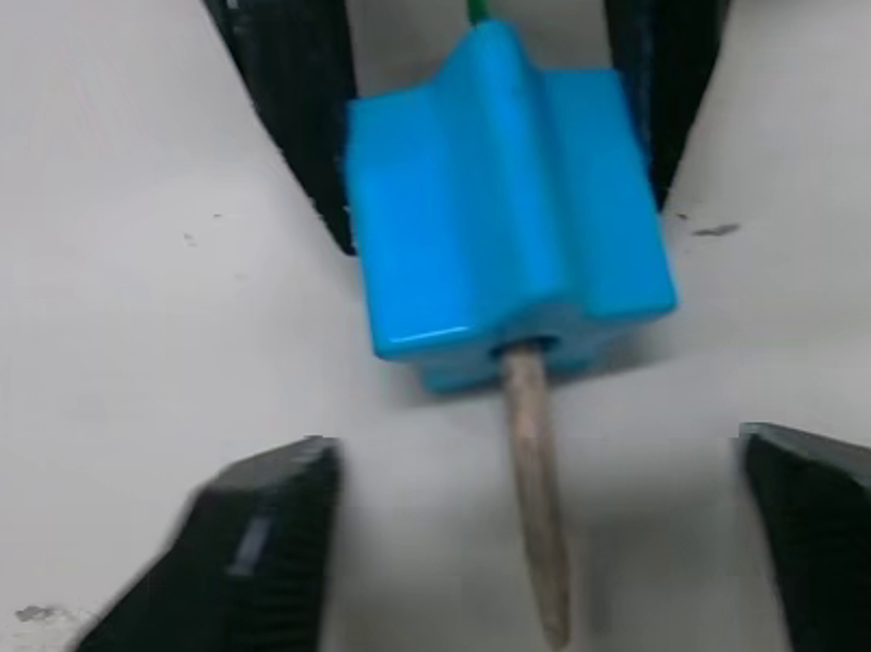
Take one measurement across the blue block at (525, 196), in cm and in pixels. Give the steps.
Physical span ≈ 3.2 cm
Edges: (353, 228), (645, 175)
Apparent span = √((645 - 353)² + (228 - 175)²) = 297 px
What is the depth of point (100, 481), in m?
0.10
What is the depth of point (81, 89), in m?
0.12
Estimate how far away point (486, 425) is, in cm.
10.4
